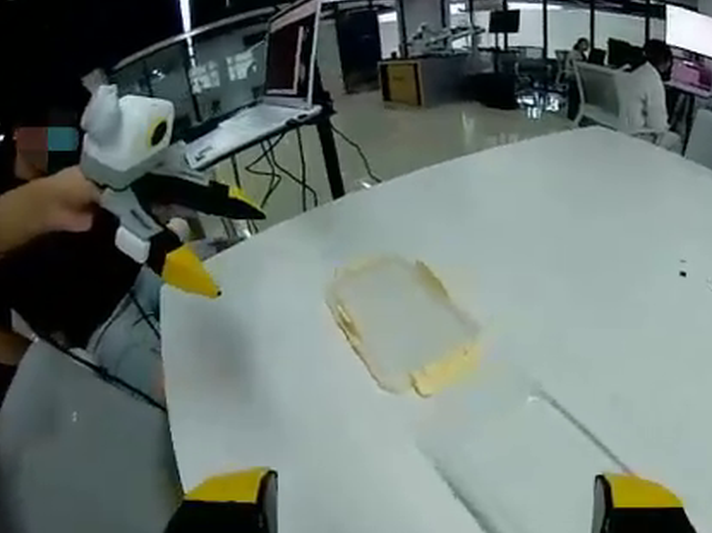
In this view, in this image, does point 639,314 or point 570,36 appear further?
point 570,36

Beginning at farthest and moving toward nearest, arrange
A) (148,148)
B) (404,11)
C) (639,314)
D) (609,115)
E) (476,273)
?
(404,11) > (609,115) > (476,273) > (639,314) > (148,148)

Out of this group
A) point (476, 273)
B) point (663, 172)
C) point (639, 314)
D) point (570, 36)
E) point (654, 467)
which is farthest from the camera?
point (570, 36)

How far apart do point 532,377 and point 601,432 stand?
0.078 metres

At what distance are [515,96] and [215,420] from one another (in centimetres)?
502.0

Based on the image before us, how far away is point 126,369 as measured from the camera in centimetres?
64.9

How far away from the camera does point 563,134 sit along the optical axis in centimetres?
80.2

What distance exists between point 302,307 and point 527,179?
0.456m

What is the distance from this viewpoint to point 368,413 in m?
0.282

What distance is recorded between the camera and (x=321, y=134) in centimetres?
84.9

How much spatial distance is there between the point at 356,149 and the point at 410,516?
11.029 ft

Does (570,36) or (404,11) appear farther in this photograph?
(404,11)

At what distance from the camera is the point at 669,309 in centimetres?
28.2

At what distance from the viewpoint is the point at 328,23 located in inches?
202.83

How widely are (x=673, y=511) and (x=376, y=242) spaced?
46.0 centimetres

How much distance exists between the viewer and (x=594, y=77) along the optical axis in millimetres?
1520

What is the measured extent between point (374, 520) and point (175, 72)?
19.969ft

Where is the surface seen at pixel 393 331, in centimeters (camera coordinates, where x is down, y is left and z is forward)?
(6.4, -3.7, 35.2)

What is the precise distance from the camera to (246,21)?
454.2 cm

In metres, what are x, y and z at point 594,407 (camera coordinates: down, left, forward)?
(0.113, -0.189, 0.229)

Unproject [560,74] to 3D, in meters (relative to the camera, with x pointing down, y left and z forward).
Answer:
(-2.706, -2.558, 3.812)

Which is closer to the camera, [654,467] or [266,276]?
[654,467]

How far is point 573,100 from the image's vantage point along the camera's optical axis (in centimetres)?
329.9
